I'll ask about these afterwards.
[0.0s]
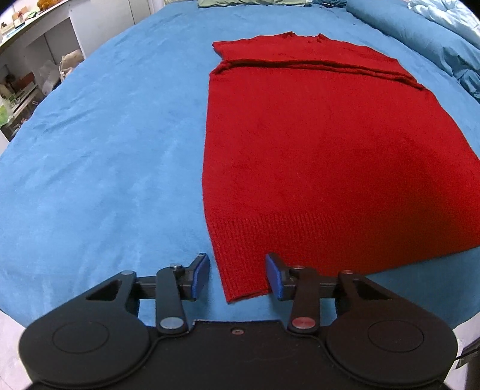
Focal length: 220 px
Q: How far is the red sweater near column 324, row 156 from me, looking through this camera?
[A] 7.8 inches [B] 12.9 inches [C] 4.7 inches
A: A
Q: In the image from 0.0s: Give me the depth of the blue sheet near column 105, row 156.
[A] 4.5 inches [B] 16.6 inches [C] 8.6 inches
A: C
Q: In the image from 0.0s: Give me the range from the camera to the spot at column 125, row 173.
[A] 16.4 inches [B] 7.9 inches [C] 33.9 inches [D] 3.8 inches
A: B
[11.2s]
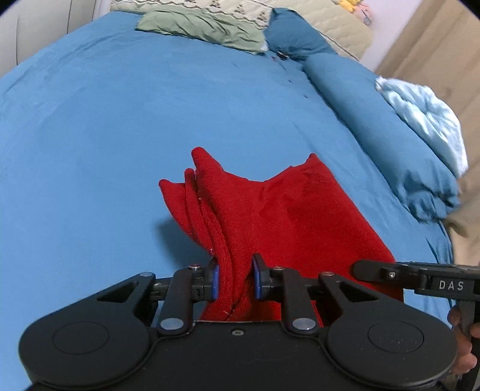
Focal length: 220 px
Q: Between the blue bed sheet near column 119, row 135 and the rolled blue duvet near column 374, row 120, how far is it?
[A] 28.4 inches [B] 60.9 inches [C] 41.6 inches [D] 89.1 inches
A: A
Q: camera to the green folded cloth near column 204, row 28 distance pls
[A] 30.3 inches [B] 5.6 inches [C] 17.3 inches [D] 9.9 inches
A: A
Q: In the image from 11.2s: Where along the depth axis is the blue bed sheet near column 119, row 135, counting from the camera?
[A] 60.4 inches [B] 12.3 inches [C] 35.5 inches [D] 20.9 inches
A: B
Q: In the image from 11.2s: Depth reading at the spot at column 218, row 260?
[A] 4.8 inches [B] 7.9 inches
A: A
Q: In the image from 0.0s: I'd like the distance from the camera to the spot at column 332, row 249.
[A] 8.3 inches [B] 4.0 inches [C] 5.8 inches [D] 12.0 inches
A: C
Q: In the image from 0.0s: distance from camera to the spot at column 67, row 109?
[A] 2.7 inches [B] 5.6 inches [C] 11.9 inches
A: C
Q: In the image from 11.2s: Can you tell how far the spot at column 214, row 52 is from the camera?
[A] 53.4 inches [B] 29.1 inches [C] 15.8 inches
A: B
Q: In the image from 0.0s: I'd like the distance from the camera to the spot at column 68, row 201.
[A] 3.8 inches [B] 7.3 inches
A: B
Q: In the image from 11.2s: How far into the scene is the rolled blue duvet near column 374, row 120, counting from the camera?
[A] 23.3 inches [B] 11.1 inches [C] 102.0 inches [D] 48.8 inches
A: A
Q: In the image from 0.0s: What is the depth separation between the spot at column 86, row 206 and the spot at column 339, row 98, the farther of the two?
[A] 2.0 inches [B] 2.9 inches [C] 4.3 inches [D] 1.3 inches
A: B
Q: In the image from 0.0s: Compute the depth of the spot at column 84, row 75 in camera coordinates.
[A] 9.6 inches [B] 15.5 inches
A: B
